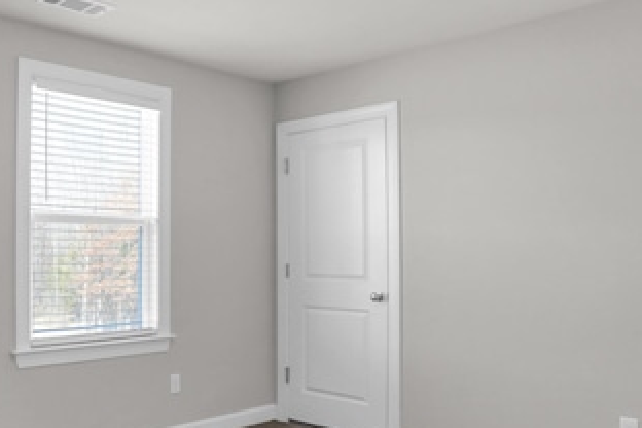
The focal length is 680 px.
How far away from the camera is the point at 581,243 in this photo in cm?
384

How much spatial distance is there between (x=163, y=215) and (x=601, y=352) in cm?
259

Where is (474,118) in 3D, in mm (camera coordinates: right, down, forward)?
(869, -555, 4249)

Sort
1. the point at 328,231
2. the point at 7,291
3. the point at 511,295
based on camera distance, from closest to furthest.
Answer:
the point at 7,291 < the point at 511,295 < the point at 328,231

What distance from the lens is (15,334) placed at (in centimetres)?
344

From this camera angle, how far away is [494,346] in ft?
13.4

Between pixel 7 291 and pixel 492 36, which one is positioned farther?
pixel 492 36

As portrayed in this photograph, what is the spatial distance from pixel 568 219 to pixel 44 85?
9.74 feet

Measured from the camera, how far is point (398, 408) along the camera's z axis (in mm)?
4422

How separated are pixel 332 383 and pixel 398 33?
2.35 meters

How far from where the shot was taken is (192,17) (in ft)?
12.2

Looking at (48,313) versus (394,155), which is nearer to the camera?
(48,313)

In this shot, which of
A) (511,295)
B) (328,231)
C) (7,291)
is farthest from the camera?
(328,231)

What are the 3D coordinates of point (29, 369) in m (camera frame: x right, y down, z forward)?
(-1.61, 0.86, 3.49)

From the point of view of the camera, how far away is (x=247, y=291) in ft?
16.1

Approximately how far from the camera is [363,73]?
474 cm

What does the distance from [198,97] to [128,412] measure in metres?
2.16

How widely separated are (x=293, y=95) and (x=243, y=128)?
1.52ft

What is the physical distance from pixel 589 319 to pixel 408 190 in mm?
1299

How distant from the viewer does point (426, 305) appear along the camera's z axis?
438cm

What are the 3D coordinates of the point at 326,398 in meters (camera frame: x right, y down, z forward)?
(0.02, 1.31, 4.80)

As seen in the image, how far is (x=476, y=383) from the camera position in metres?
4.14
